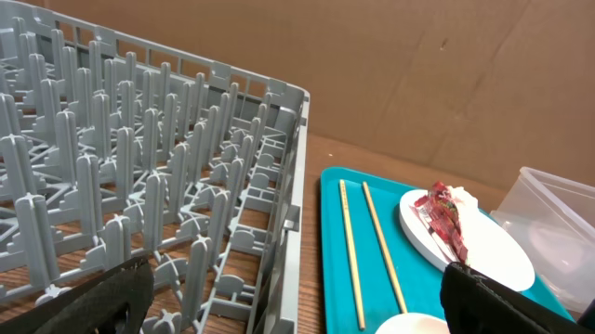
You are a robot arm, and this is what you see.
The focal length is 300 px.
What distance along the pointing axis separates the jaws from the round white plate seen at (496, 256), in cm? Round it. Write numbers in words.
Twenty-five centimetres
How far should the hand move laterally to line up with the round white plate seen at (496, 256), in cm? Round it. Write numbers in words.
Right twenty-eight centimetres
